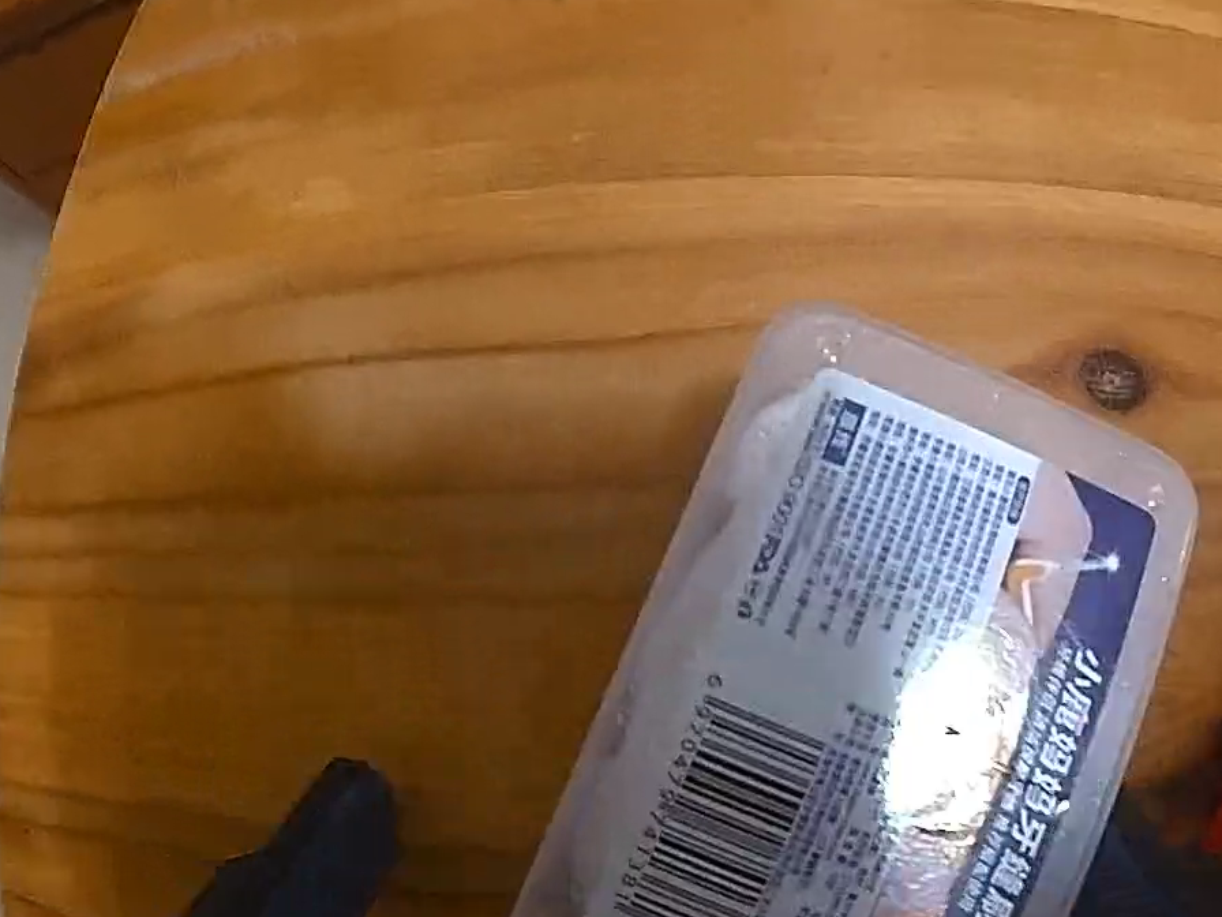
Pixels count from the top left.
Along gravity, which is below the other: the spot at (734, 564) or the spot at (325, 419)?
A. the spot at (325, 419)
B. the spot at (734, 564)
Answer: A
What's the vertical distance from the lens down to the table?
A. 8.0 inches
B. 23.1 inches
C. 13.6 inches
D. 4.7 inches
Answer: D
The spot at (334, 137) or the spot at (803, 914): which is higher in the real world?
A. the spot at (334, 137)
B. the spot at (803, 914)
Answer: B
